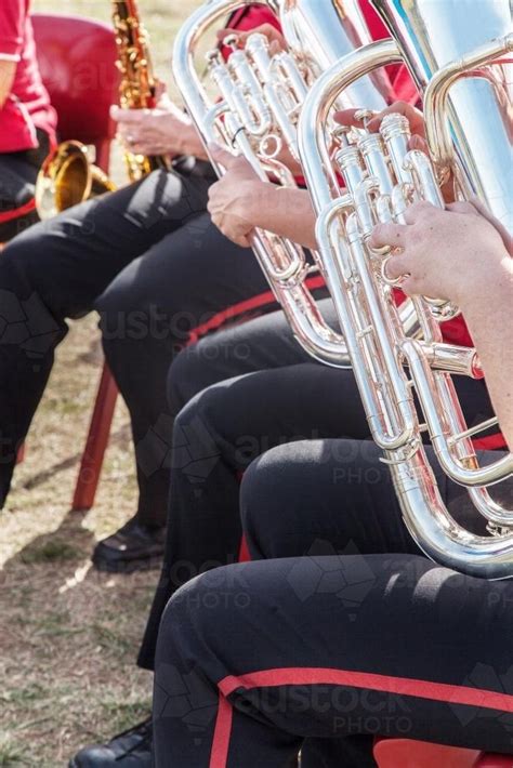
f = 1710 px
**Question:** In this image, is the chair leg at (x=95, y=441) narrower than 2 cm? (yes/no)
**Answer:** no

